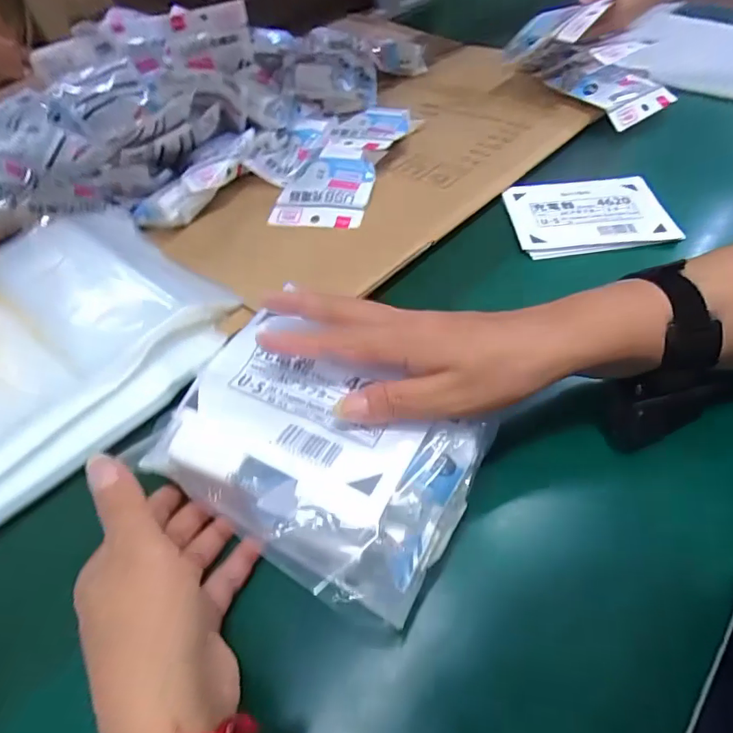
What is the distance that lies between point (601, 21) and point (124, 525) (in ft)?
2.22

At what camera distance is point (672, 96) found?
54.8 cm

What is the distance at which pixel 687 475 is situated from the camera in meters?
0.28

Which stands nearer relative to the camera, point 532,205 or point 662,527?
point 662,527

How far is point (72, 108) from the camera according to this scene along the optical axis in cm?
59.8

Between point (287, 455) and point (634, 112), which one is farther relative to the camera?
point (634, 112)

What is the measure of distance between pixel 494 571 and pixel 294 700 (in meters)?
0.13

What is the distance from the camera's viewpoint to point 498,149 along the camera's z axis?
53.5cm

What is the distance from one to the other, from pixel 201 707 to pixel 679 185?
662 mm

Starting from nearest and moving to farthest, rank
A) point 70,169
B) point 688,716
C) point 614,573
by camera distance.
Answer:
point 688,716 < point 614,573 < point 70,169

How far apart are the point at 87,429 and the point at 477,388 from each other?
0.27 meters

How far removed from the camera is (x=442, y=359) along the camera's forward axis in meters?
0.23

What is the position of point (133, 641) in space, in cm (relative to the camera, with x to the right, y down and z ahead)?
(-8.5, 10.1, 17.6)

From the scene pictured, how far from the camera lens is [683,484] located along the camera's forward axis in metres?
0.28

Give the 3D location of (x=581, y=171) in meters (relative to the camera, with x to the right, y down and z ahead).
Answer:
(0.242, -0.217, 0.513)

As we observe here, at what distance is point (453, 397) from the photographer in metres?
0.23

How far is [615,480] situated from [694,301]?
4.68 inches

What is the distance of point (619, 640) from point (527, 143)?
504mm

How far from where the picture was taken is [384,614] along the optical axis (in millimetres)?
239

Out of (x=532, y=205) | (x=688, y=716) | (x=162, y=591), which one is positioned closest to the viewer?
(x=162, y=591)

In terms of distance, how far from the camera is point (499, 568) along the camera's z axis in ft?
0.92

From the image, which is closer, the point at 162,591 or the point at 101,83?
the point at 162,591

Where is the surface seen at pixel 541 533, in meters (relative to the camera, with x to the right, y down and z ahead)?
(0.110, 0.105, 0.285)
